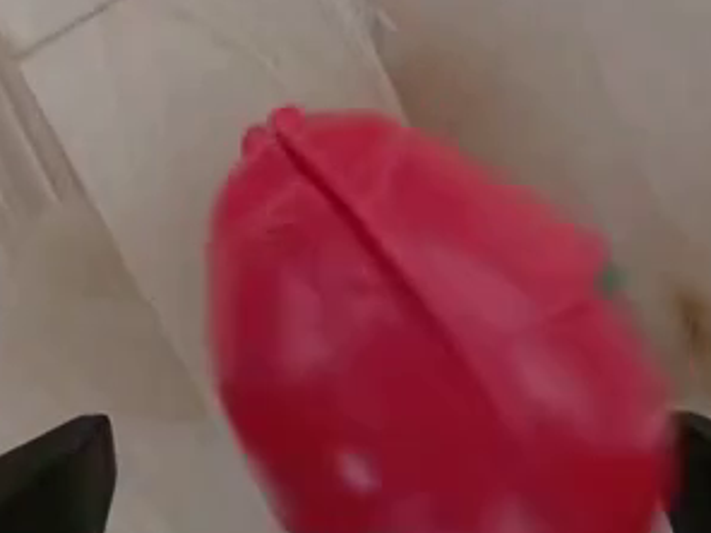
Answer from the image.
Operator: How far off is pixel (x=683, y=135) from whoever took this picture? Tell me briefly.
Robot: I'd say 10.8 centimetres.
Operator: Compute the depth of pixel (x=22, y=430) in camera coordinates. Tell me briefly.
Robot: The camera is 12.5 centimetres from pixel (x=22, y=430).
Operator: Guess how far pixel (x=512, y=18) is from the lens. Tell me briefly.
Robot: It's roughly 10.6 centimetres from the lens.
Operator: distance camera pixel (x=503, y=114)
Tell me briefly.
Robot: Its depth is about 10.9 centimetres.
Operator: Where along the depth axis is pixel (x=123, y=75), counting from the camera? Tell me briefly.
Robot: 11.0 centimetres, roughly.
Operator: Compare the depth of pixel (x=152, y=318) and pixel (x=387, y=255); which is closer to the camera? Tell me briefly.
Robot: Pixel (x=387, y=255) is closest.
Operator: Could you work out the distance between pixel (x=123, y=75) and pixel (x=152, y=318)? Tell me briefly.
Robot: Roughly 3.6 centimetres.
